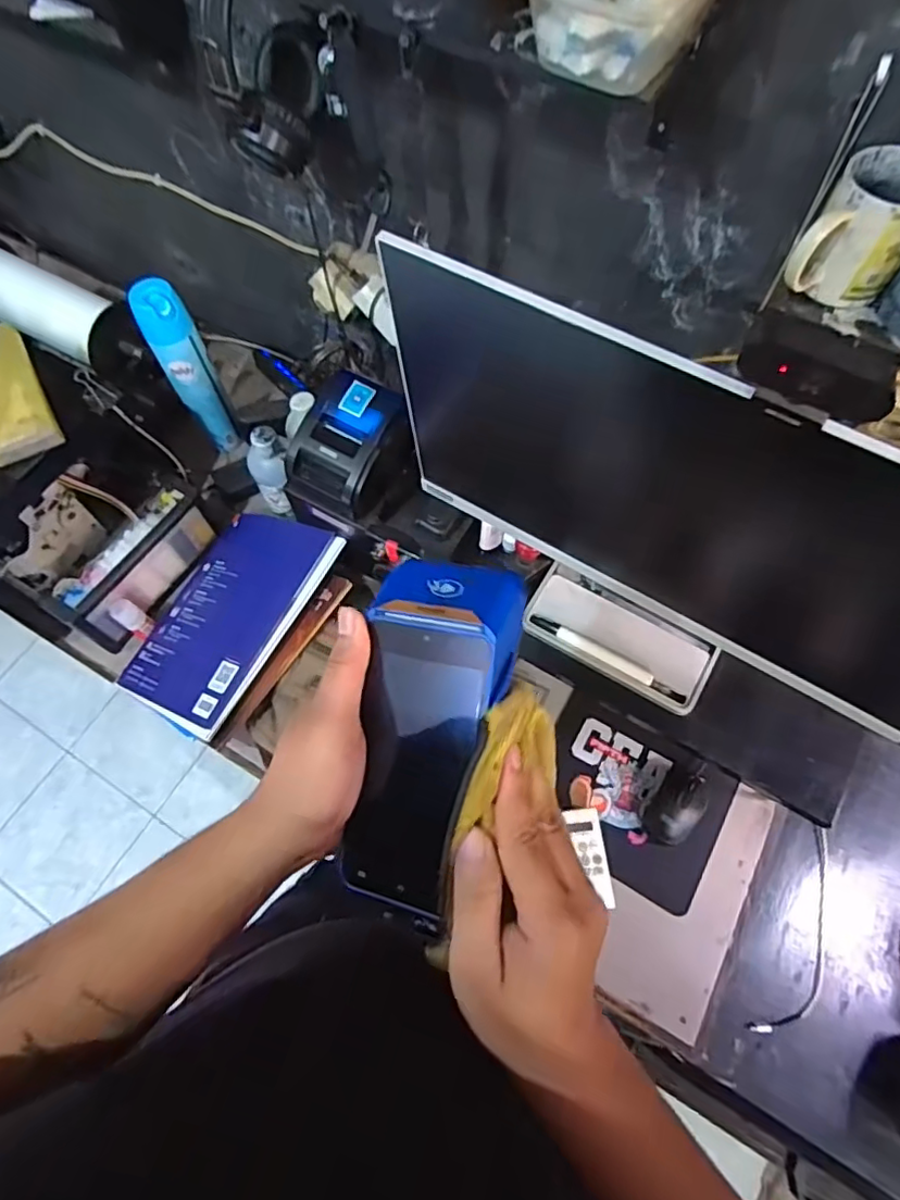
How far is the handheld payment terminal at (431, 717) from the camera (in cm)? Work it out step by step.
Endpoints: (455, 563), (379, 900)
True size ≈ 19.2 cm
Size in pixels = √((455 − 379)² + (900 − 563)²) = 345 px
Focal length ≈ 610 px
Distance from the camera = focal length × true size ÷ size in pixels = 610 × 19.2 ÷ 345 = 33.9 cm
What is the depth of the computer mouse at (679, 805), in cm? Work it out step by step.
Endpoints: (698, 771), (654, 843)
True size ≈ 10.5 cm
Size in pixels = √((698 − 654)² + (843 − 771)²) = 84 px
Distance from the camera = focal length × true size ÷ size in pixels = 610 × 10.5 ÷ 84 = 76.2 cm
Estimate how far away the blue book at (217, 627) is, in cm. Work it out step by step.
Endpoints: (295, 520), (160, 714)
True size ≈ 31.9 cm
Size in pixels = √((295 − 160)² + (714 − 520)²) = 236 px
Distance from the camera = focal length × true size ÷ size in pixels = 610 × 31.9 ÷ 236 = 82.5 cm
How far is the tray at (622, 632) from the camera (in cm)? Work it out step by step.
Endpoints: (534, 594), (704, 685)
True size ≈ 22.8 cm
Size in pixels = √((704 − 534)² + (685 − 594)²) = 193 px
Distance from the camera = focal length × true size ÷ size in pixels = 610 × 22.8 ÷ 193 = 72.1 cm
